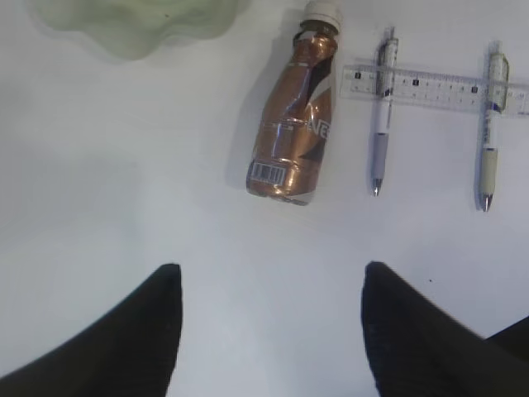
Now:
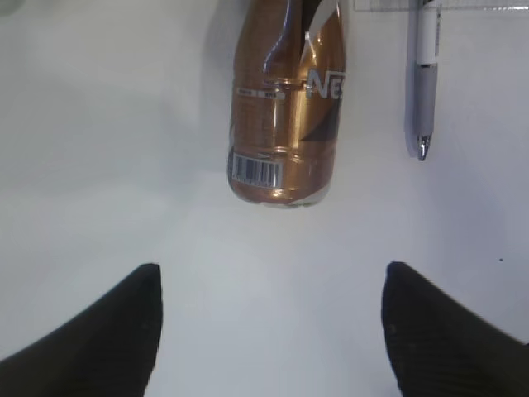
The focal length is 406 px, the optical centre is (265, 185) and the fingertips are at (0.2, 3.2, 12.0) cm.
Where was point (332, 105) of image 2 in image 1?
[321, 140]
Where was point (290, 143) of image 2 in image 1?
[292, 157]
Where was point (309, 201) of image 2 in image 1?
[299, 199]
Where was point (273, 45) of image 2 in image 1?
[290, 100]
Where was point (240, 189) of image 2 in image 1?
[254, 186]
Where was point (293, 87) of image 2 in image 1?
[299, 123]
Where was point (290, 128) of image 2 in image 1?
[294, 148]
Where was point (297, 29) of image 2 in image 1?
[305, 93]
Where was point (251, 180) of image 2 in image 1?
[263, 178]
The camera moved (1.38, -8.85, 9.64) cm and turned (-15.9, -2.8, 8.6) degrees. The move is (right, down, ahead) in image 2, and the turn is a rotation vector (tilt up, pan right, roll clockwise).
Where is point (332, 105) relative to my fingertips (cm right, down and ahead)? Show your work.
Same point in image 1: (321, 140)
Lens distortion: small
Without the rotation = (321, 140) rotated by (15.9, 2.8, -8.6) degrees = (330, 8)
Disparity in y = 8 - 105 = -97 px
Pixels from centre = 8 - 185 = -177 px
Depth = (focal length × move down - pixels from centre × move ahead) / disparity = (406 × (-8.85) - (-177) × 9.64) / (-97) = (-3593.1 - (-1706.28)) / (-97) = -1886.82 / (-97) = 19.5 cm
Right of the camera = (x - centre x) × depth / focal length = (332 - 265) × 19.5 / 406 = 3.2 cm
Down from the camera = (y - centre y) × depth / focal length = (105 - 185) × 19.5 / 406 = -3.8 cm
From the fingertips = (right, down, depth) - fingertips = (3.2, -3.8, 19.5) - (0.2, 3.2, 12.0) = (3.0, -7.0, 7.5) cm
Between the fingers? no
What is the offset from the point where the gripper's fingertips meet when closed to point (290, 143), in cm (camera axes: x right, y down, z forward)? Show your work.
Same point in image 1: (292, 157)
Lens distortion: small
Without the rotation = (292, 157) rotated by (15.9, 2.8, -8.6) degrees = (301, 33)
Disparity in y = 33 - 143 = -110 px
Pixels from centre = 33 - 185 = -152 px
Depth = (focal length × move down - pixels from centre × move ahead) / disparity = (406 × (-8.85) - (-152) × 9.64) / (-110) = (-3593.1 - (-1465.28)) / (-110) = -2127.82 / (-110) = 19.3 cm
Right of the camera = (x - centre x) × depth / focal length = (290 - 265) × 19.3 / 406 = 1.2 cm
Down from the camera = (y - centre y) × depth / focal length = (143 - 185) × 19.3 / 406 = -2.0 cm
From the fingertips = (right, down, depth) - fingertips = (1.2, -2.0, 19.3) - (0.2, 3.2, 12.0) = (1.0, -5.2, 7.3) cm
Between the fingers? no
